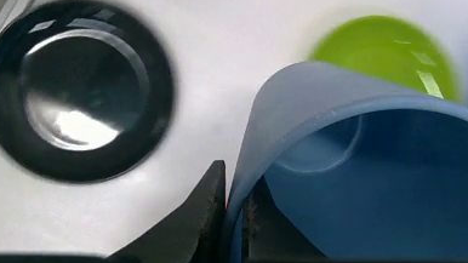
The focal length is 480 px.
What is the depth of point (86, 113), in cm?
37.8
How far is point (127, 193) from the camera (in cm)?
38.4
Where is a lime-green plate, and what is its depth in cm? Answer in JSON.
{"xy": [386, 47], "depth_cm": 42.7}
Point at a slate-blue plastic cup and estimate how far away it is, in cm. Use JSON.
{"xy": [386, 171], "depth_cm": 20.2}
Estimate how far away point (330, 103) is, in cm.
11.5
